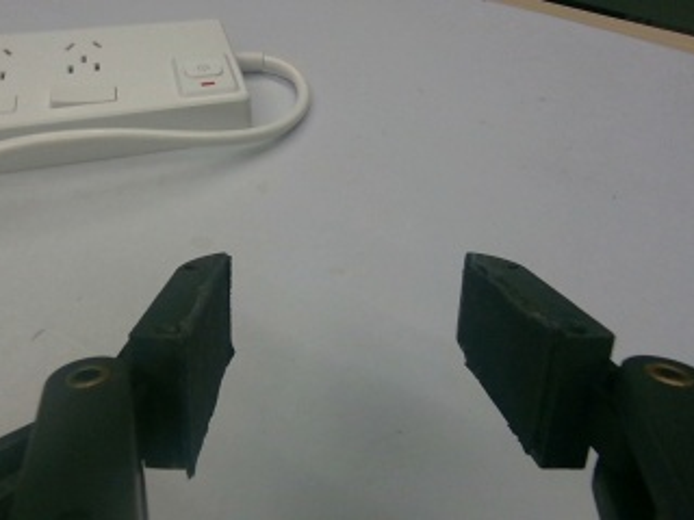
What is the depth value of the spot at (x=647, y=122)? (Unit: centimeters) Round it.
30 cm
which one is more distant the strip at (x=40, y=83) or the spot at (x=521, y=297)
the strip at (x=40, y=83)
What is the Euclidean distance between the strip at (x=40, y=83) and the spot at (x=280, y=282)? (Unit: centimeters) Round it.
16 cm
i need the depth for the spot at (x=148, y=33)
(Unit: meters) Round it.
0.25 m
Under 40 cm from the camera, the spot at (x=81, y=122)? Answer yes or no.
yes
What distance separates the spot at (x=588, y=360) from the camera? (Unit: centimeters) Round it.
7 cm
